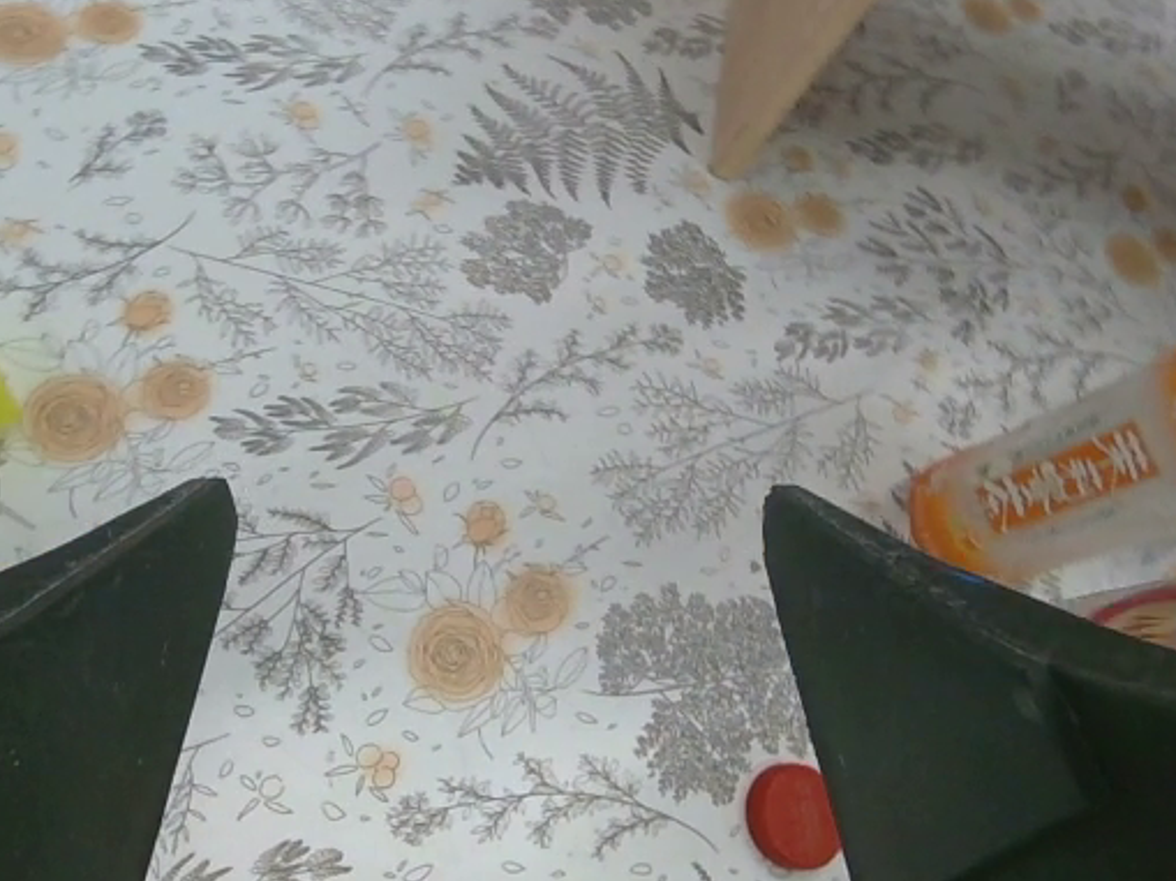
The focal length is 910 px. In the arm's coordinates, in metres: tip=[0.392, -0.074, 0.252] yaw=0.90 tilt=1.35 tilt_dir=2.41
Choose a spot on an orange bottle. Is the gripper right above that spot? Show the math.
Orange bottle: pixel (1151, 461)
Where the gripper would land: (344, 701)
Error right in the picture ≈ 0.262 m
Error up in the picture ≈ 0.070 m
Picture right, in the arm's axes = (cos(yaw), sin(yaw)) = (cos(0.90), sin(0.90)) = (0.622, 0.783)
Picture up, in the arm's axes = (-sin(yaw), cos(yaw)) = (-0.783, 0.622)
Move = error right × picture right + error up × picture up = 0.262 × (0.622, 0.783) + 0.070 × (-0.783, 0.622) = (0.108, 0.249) m
Target = tip + move = (0.392, -0.074) + (0.108, 0.249) = (0.500, 0.175) m
Length of the move = √(0.108² + 0.249²) = 0.271 m
Lined up (within 0.02 m)? 0.271 ≥ 0.02, so no
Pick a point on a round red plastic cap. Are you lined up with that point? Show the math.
Round red plastic cap: pixel (791, 824)
Where the gripper would land: (344, 701)
Error right in the picture ≈ 0.181 m
Error up in the picture ≈ -0.043 m
Picture right, in the arm's axes = (cos(yaw), sin(yaw)) = (cos(0.90), sin(0.90)) = (0.622, 0.783)
Picture up, in the arm's axes = (-sin(yaw), cos(yaw)) = (-0.783, 0.622)
Move = error right × picture right + error up × picture up = 0.181 × (0.622, 0.783) + (-0.043) × (-0.783, 0.622) = (0.146, 0.115) m
Target = tip + move = (0.392, -0.074) + (0.146, 0.115) = (0.538, 0.041) m
Length of the move = √(0.146² + 0.115²) = 0.186 m
Lined up (within 0.02 m)? 0.186 ≥ 0.02, so no
